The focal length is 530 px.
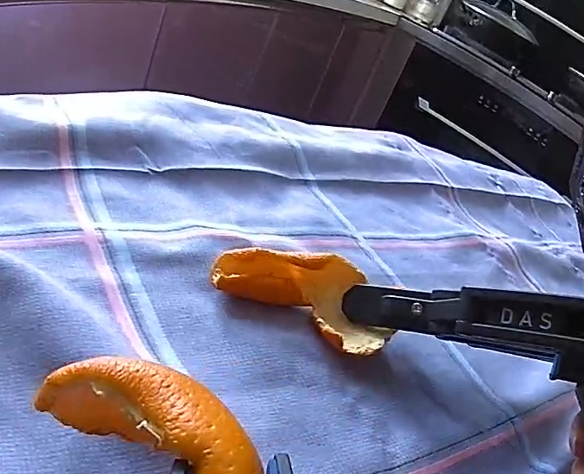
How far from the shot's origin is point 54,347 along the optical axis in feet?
0.54

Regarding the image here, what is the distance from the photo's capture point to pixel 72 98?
0.32 metres

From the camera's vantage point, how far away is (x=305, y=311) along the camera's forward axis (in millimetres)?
239

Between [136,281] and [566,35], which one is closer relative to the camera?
[136,281]

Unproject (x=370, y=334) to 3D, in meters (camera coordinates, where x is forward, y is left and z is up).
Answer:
(0.234, -0.036, -0.043)

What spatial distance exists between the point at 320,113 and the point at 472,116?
0.50 metres

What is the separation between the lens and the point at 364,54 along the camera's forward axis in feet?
4.97

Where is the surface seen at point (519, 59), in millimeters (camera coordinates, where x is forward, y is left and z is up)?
(1624, -777, 630)

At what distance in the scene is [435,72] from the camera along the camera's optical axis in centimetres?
159.2

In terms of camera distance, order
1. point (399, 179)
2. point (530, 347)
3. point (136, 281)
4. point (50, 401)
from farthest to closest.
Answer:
point (399, 179) → point (136, 281) → point (530, 347) → point (50, 401)

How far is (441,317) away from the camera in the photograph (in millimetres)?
208

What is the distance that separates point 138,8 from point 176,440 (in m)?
0.72

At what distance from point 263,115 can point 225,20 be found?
0.57 meters

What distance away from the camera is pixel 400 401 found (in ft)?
0.70

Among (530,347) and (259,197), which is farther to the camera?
(259,197)

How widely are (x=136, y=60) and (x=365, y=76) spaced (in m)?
1.01

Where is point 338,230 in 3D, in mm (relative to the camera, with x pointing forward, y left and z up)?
(315, -27, 4)

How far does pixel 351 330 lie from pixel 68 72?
1.910ft

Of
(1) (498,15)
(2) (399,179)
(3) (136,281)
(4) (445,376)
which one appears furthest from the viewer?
(1) (498,15)

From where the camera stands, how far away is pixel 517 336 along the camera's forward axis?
0.589ft

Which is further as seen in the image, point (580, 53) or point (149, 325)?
point (580, 53)

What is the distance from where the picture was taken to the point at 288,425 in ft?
0.59

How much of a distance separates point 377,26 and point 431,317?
1.45 meters
